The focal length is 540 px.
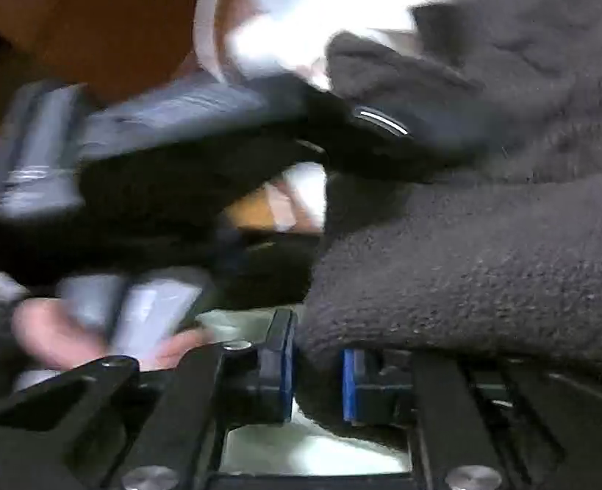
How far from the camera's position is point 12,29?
578mm

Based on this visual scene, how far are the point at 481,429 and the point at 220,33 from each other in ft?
2.01

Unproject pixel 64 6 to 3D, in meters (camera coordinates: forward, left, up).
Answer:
(0.588, 0.295, 0.289)

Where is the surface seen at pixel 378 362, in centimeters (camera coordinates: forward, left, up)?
(10.2, -1.4, -2.2)

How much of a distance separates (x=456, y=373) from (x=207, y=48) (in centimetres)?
59.8

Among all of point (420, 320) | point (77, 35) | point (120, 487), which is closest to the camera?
point (120, 487)

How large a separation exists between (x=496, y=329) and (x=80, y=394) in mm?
73

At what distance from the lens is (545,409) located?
0.237ft

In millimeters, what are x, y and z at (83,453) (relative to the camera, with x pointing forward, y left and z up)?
(67, 29, -28)

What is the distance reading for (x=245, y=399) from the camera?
9.7 cm

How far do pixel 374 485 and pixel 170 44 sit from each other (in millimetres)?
671

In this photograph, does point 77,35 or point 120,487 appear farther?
point 77,35

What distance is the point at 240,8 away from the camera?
619 millimetres

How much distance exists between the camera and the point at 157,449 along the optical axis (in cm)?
6.5

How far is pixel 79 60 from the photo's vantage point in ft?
2.04

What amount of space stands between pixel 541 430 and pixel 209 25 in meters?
0.63

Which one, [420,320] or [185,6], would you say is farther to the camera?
[185,6]

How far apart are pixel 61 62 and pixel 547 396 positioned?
0.69 meters

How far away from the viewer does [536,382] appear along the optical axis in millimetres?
80

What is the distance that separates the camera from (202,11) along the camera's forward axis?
62.4cm

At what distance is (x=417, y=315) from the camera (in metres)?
0.10

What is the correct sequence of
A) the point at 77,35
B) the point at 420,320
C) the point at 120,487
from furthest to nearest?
the point at 77,35 → the point at 420,320 → the point at 120,487

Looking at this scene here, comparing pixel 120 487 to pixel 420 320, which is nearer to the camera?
pixel 120 487
